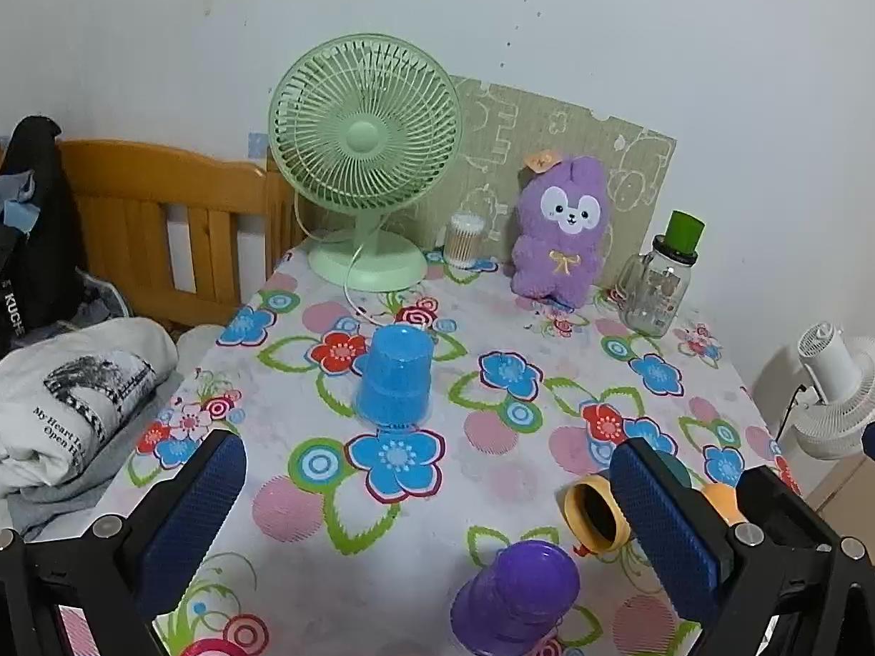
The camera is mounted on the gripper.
Prompt: If a lamp at the camera lit two equally pale objects, which would get less light, the blue cup @ (398, 362) or the purple ribbed plastic cup @ (510, 607)?
Response: the blue cup

Prompt: Which has less clearance from the photo's bottom edge, the purple ribbed plastic cup @ (510, 607) or the blue cup @ (398, 362)?
Response: the purple ribbed plastic cup

Prompt: Sorting the purple ribbed plastic cup @ (510, 607) and the blue cup @ (398, 362) by pixel row counted from the top, smallest first, which ends up first in the list: the purple ribbed plastic cup @ (510, 607) or the blue cup @ (398, 362)?
Response: the blue cup

